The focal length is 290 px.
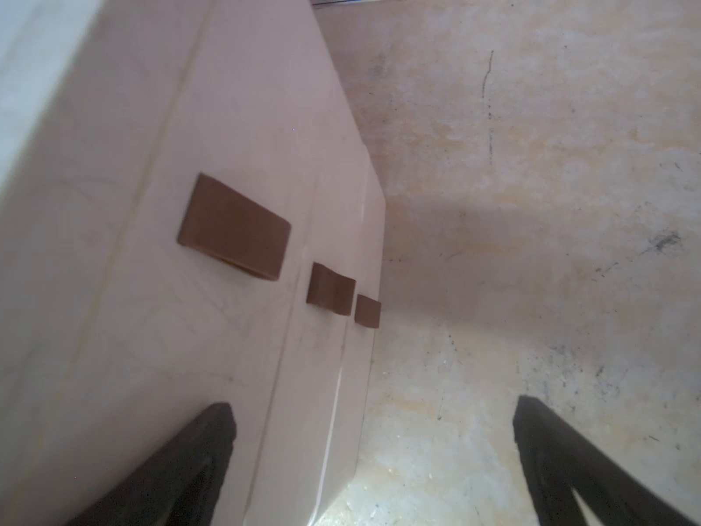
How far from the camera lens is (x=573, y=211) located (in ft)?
0.840

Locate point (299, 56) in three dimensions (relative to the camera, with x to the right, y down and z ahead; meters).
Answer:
(-0.022, -0.087, 0.133)

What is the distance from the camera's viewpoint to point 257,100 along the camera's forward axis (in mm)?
108

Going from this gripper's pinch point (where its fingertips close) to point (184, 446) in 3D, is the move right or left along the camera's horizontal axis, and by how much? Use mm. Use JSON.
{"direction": "left", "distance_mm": 49}

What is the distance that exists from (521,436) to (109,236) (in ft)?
0.400

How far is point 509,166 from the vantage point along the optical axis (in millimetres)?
287

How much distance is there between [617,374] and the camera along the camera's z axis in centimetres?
21.2

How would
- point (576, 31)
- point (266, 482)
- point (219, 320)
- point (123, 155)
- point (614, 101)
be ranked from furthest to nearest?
point (576, 31)
point (614, 101)
point (266, 482)
point (219, 320)
point (123, 155)

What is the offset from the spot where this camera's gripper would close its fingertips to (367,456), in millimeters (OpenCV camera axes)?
(8, 101, 153)

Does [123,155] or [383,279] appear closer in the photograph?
[123,155]

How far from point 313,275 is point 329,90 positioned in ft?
0.317

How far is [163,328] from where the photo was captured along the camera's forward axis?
3.03 inches

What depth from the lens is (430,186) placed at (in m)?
0.306

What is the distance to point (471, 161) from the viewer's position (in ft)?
0.987

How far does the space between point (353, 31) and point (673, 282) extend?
456mm

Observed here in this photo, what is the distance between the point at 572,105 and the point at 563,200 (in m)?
0.105

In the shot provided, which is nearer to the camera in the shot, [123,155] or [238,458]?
[123,155]

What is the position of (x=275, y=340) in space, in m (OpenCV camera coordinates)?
(-0.029, 0.029, 0.121)

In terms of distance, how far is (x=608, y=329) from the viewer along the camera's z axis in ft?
0.730

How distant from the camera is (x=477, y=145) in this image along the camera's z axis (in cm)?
30.5

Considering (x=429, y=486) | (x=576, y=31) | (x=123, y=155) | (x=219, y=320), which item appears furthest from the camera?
(x=576, y=31)

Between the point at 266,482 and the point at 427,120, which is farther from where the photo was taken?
the point at 427,120

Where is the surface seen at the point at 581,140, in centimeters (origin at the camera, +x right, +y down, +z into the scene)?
(22.9, -11.3, 27.4)

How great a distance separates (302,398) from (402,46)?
41.3 centimetres

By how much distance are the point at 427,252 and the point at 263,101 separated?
210mm

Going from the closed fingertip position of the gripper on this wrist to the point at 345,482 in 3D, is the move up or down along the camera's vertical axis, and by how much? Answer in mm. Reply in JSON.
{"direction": "down", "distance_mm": 94}

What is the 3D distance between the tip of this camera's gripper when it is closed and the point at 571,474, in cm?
5.4
